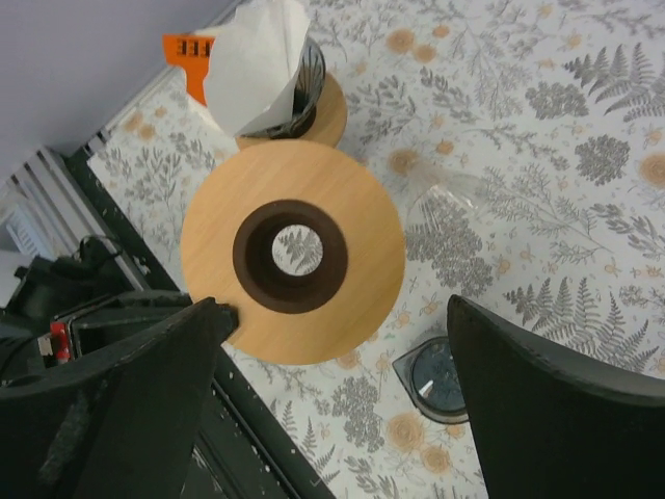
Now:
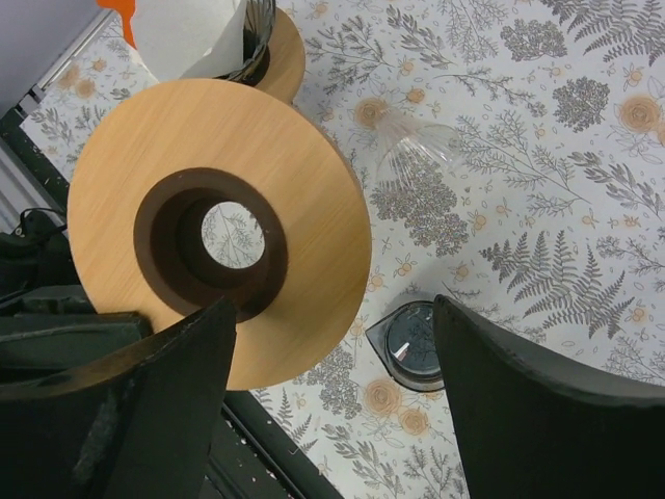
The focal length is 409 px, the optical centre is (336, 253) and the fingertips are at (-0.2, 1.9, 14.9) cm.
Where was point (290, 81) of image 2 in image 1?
[334, 132]
